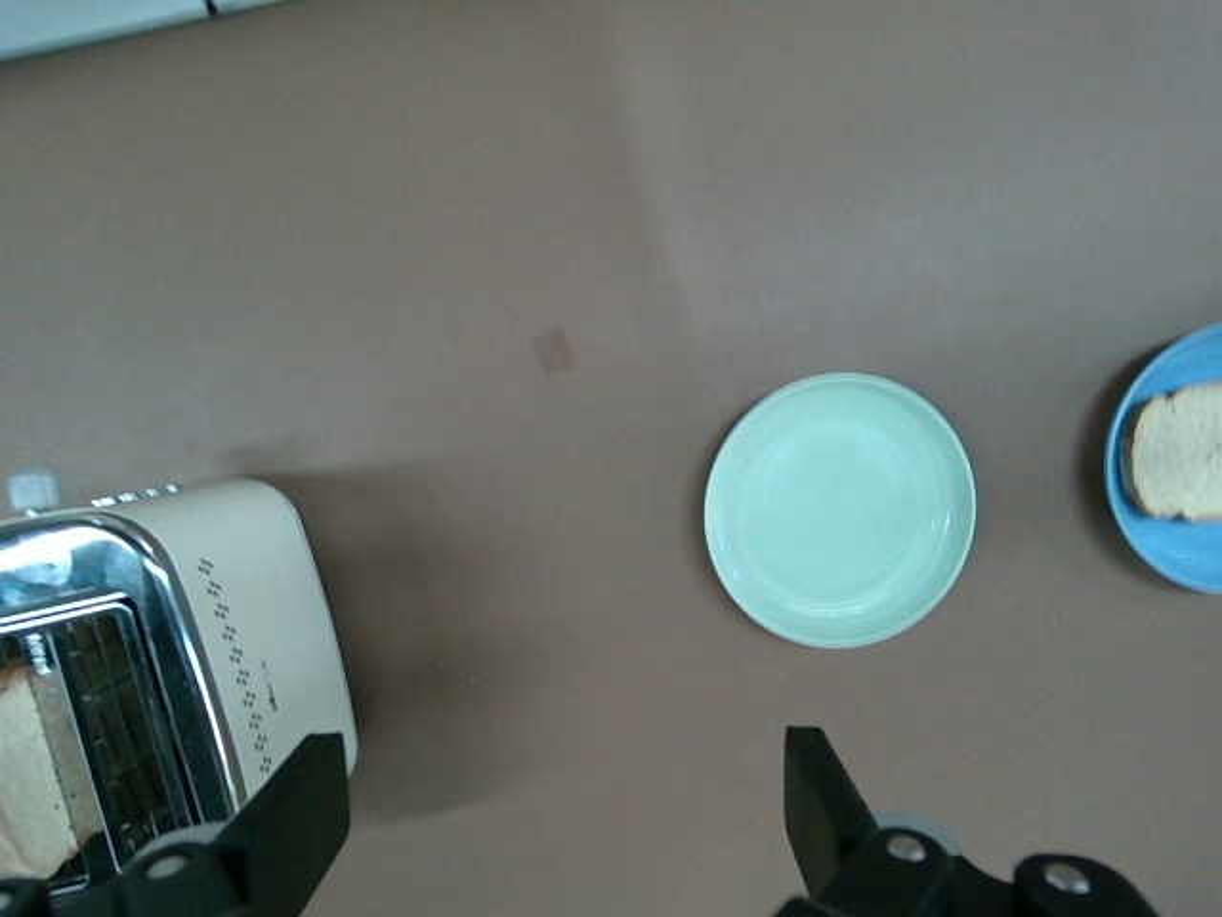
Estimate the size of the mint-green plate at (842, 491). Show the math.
True size ~ 20.1 cm
Edge pixels: (840, 375), (840, 646)
Apparent size = 646 - 375 = 271 px
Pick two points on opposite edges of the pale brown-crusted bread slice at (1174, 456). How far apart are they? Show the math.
True size ~ 8.9 cm
Edge pixels: (1174, 394), (1174, 516)
Apparent size = 516 - 394 = 122 px
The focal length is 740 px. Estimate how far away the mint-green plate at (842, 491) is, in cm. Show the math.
Depth = focal length * true size / apparent size = 740 * 20.1 / 271 = 54.9 cm
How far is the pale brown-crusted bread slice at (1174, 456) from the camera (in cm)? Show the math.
Depth = focal length * true size / apparent size = 740 * 8.9 / 122 = 54.0 cm
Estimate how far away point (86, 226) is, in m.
0.54
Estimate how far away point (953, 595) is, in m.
0.57
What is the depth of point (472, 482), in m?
0.56
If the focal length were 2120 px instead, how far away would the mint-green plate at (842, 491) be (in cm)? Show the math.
Depth = focal length * true size / apparent size = 2120 * 20.1 / 271 = 157.2 cm
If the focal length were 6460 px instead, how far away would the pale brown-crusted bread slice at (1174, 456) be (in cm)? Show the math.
Depth = focal length * true size / apparent size = 6460 * 8.9 / 122 = 471.3 cm
